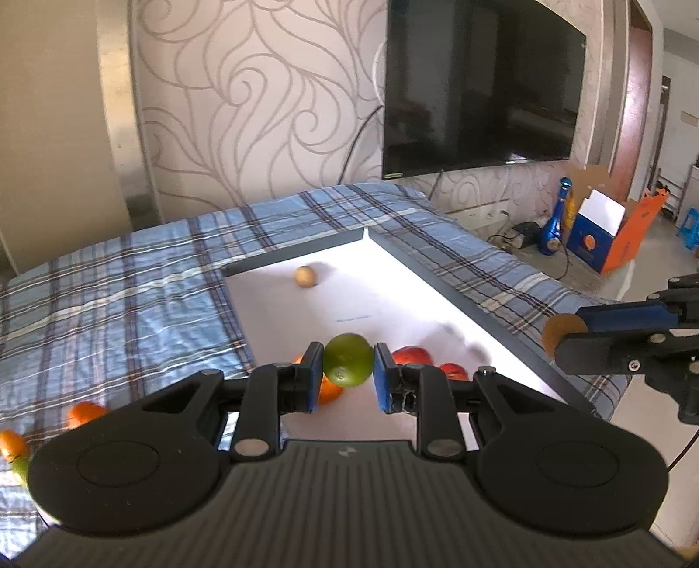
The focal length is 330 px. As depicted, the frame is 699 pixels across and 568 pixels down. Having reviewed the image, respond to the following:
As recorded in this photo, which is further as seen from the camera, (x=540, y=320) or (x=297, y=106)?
(x=297, y=106)

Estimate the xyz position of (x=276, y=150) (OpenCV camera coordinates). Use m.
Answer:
(-0.145, -0.246, 0.609)

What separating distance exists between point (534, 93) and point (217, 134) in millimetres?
876

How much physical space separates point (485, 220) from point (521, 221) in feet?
0.923

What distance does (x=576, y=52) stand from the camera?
744mm

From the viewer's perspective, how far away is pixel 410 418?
0.707 ft

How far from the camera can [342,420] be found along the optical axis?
0.214m

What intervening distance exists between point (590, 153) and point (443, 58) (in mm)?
1294

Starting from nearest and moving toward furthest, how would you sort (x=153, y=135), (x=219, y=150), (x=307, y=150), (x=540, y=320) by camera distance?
(x=540, y=320) < (x=153, y=135) < (x=219, y=150) < (x=307, y=150)

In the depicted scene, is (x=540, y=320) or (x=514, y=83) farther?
(x=514, y=83)

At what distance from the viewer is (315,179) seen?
26.92 inches

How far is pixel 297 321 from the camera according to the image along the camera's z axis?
303 mm

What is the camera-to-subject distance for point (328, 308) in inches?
12.48

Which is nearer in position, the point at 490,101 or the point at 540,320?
the point at 540,320

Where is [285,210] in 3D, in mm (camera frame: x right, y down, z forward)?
(-99, -100, 497)

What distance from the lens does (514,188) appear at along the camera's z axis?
3.500 feet

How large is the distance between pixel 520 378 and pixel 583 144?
1608 millimetres

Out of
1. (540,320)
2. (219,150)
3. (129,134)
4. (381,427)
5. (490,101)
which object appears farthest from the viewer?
(490,101)

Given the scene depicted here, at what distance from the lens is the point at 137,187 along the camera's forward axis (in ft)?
1.473

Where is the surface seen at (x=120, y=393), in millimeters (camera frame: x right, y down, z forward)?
(-201, 105, 223)

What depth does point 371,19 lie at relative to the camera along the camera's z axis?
1.744ft

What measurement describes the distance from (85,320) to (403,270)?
0.375m

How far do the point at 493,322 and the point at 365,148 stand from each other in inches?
22.30
